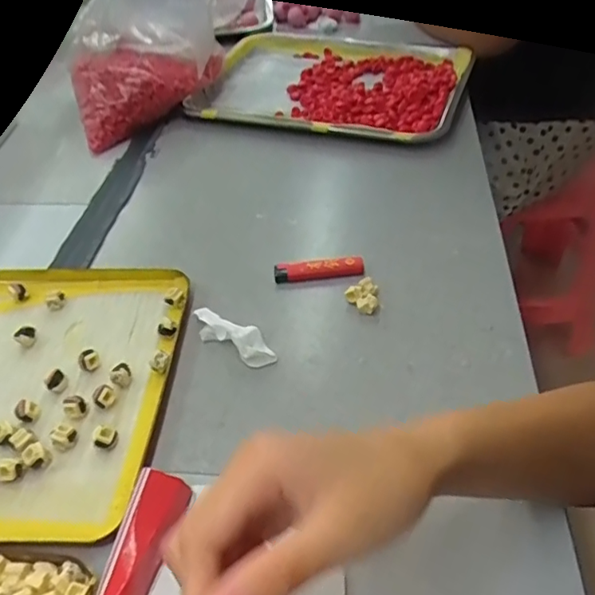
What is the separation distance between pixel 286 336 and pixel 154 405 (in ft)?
0.38

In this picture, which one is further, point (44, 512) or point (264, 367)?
point (264, 367)

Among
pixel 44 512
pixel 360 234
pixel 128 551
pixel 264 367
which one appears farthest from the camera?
pixel 360 234

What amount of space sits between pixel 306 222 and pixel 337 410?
217 mm

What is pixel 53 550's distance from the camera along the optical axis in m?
0.33

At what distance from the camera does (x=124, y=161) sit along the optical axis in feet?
2.12

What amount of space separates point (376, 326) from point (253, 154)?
27.2cm

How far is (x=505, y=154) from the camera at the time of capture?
92.6 centimetres

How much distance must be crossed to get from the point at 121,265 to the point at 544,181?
0.79 m

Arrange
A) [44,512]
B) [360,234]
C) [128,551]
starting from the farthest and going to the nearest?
[360,234], [44,512], [128,551]

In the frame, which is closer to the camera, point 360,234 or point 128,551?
point 128,551

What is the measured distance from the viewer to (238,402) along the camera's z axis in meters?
0.40

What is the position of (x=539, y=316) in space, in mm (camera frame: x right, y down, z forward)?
(542, 42, 1229)

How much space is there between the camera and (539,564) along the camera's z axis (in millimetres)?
306

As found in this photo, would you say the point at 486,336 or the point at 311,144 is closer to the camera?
the point at 486,336

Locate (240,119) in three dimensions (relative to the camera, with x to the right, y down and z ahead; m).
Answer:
(-0.068, -0.212, 0.654)

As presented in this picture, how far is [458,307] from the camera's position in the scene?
44.7 centimetres

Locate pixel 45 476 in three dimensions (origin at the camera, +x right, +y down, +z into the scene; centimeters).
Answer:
(-17.1, 12.2, 37.3)

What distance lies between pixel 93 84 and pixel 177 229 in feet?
0.79

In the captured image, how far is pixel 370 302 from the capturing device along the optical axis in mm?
446

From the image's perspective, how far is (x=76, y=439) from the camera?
38.9 cm

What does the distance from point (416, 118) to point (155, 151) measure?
1.011ft

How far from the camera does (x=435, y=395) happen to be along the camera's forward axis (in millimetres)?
394
